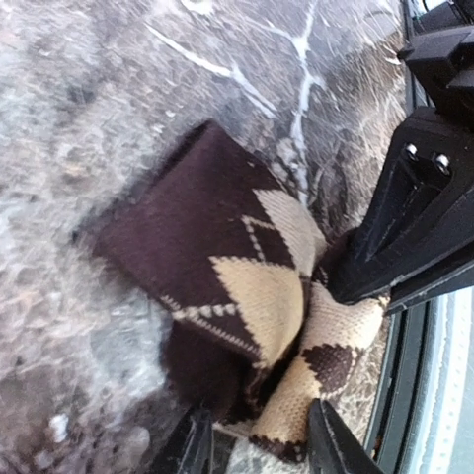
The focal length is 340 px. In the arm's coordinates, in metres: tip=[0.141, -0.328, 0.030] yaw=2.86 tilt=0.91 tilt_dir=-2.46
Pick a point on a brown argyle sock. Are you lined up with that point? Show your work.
Brown argyle sock: pixel (232, 277)
Where the gripper would land if lowered vertically: (224, 405)
Offset right in the picture ≈ -0.012 m, ignoring height (the point only appears right of the landing spot because of the viewpoint)
Offset up in the picture ≈ 0.039 m
Picture right, in the arm's axes = (cos(yaw), sin(yaw)) = (cos(2.86), sin(2.86)) = (-0.961, 0.278)
Picture up, in the arm's axes = (-sin(yaw), cos(yaw)) = (-0.278, -0.961)
Move = offset right * picture right + offset up * picture up = -0.012 * (-0.961, 0.278) + 0.039 * (-0.278, -0.961) = (0.001, -0.041) m
New position = tip + move = (0.141, -0.328) + (0.001, -0.041) = (0.142, -0.369) m
Distance to move = sqrt(0.001^2 + (-0.041)^2) = 0.041 m
Lined up (within 0.02 m)? 0.041 >= 0.02, so no
